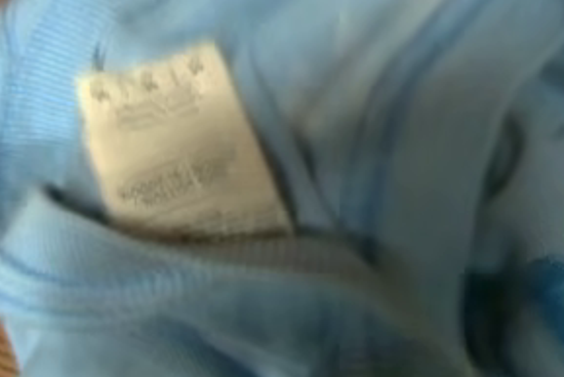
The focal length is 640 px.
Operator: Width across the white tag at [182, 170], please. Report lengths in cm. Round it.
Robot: 4 centimeters
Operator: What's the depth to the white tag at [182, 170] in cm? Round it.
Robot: 16 centimeters
